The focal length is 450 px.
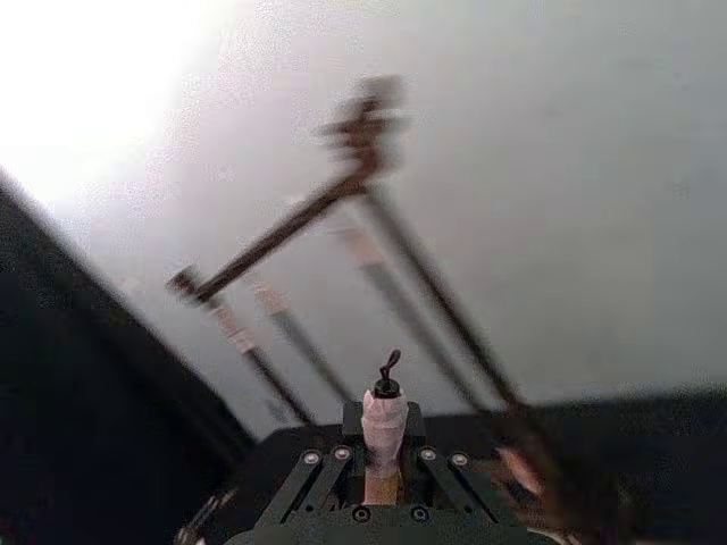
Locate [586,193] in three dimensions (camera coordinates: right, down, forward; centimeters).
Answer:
(18.3, -6.5, 36.1)

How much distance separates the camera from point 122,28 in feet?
1.758

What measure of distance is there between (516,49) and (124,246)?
0.812 meters

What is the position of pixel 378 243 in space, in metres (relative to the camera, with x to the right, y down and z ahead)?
(0.021, -0.034, 0.514)

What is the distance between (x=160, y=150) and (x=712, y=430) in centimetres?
70.3

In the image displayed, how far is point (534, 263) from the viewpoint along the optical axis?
1.389 feet

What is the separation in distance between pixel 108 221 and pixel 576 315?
0.821 m

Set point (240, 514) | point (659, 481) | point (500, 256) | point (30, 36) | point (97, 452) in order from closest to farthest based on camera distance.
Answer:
point (659, 481)
point (500, 256)
point (30, 36)
point (240, 514)
point (97, 452)

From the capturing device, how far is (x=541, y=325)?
0.460 meters

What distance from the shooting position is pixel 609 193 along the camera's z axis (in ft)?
1.153

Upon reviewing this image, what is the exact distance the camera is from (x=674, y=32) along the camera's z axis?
277 mm

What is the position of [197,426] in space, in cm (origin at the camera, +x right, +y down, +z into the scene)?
(-38.6, 36.2, 105.1)

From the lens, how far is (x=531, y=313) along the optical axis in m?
0.459

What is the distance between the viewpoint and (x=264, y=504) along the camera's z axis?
74.4 cm

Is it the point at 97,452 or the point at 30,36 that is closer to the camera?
the point at 30,36

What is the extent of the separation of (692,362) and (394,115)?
34.8 centimetres

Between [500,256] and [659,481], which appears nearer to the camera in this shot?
[659,481]

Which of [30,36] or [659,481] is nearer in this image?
[659,481]

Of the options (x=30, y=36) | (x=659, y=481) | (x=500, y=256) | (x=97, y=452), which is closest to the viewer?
(x=659, y=481)

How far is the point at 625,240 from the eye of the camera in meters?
0.365

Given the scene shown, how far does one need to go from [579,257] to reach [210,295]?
336mm

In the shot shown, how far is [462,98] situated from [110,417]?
0.986m

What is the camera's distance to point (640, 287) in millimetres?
383
